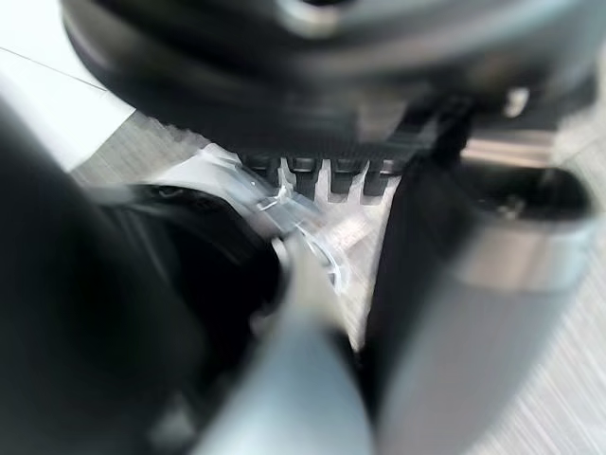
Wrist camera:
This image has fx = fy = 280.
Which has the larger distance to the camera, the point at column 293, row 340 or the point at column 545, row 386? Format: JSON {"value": "point at column 545, row 386"}
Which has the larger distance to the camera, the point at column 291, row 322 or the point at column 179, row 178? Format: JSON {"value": "point at column 179, row 178"}
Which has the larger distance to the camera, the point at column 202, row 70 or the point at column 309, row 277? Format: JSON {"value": "point at column 309, row 277"}
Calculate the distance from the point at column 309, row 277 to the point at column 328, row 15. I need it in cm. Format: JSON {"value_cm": 6.1}
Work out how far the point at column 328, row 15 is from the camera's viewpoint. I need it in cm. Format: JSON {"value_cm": 4.2}
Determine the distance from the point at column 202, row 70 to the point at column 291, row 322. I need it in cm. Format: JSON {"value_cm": 5.0}
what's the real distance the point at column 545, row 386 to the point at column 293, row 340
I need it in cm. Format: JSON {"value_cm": 86.6}
